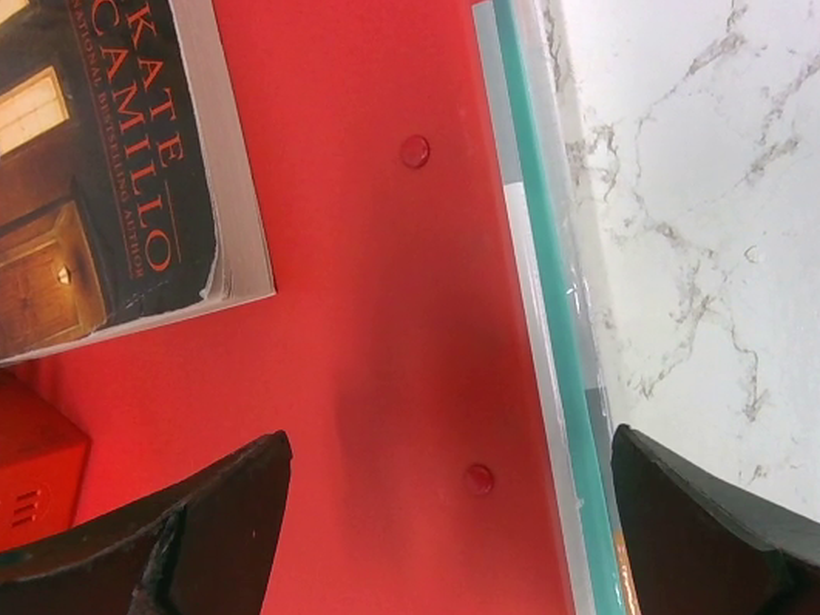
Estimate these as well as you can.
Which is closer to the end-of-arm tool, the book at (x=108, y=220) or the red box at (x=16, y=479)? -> The book.
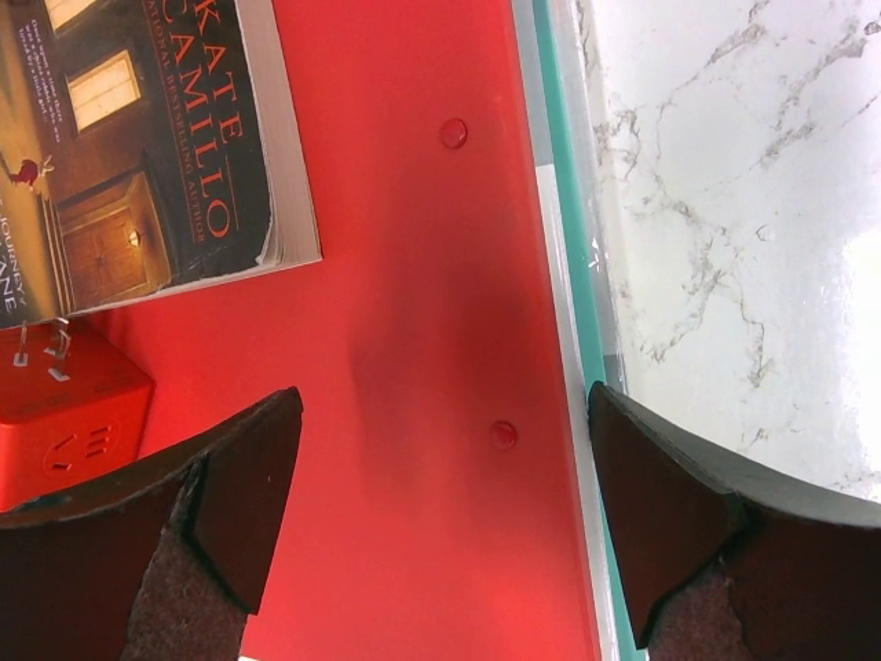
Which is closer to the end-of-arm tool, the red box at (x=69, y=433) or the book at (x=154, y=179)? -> The book.
